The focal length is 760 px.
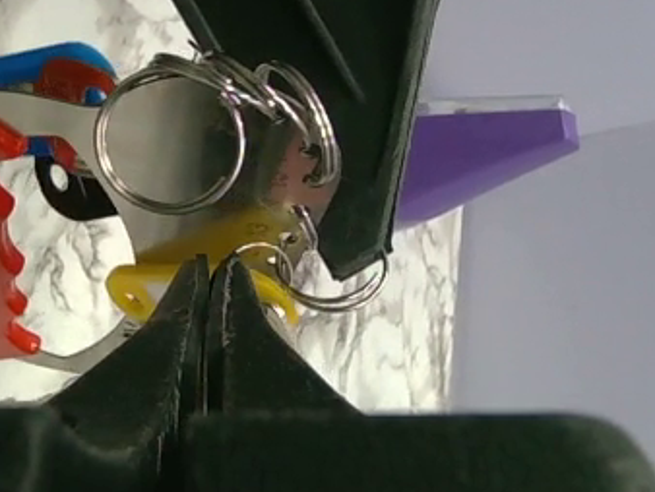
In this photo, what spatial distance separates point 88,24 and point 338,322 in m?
0.322

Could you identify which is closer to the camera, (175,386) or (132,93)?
(175,386)

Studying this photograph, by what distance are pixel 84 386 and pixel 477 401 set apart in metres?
0.765

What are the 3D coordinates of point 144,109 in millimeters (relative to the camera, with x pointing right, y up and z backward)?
(-37, 27, -149)

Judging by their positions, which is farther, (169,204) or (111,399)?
(169,204)

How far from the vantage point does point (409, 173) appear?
0.621 metres

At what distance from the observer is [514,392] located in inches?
31.61

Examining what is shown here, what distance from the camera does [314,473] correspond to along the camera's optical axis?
33 millimetres

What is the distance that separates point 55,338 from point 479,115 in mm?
366

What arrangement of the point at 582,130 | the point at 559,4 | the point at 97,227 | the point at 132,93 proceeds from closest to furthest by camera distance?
the point at 132,93 < the point at 97,227 < the point at 559,4 < the point at 582,130

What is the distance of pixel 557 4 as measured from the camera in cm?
74.8

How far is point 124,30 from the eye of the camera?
1.531ft

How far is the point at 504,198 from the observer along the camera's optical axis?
3.045 ft

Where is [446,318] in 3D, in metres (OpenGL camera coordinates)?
(0.126, -0.077, -0.849)

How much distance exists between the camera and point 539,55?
808 millimetres

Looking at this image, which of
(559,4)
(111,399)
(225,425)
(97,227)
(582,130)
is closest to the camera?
(225,425)

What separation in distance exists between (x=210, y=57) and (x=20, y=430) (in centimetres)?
12.9

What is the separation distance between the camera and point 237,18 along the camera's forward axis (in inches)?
6.36

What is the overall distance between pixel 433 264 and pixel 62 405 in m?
0.767

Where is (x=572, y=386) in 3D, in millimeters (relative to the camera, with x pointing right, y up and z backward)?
(234, -134, -777)

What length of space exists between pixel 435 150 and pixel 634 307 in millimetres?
305

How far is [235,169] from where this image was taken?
15.1 centimetres

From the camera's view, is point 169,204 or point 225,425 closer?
point 225,425
